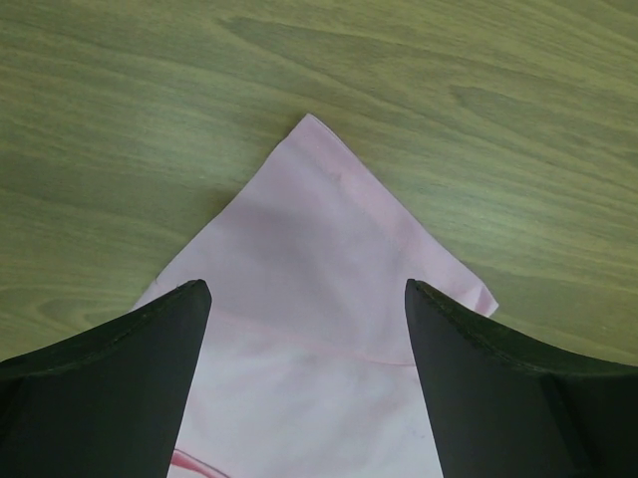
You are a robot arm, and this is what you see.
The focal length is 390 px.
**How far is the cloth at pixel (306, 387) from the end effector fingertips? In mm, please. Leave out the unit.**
114

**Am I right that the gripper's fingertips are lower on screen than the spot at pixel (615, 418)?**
no

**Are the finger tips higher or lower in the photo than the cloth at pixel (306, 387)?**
higher

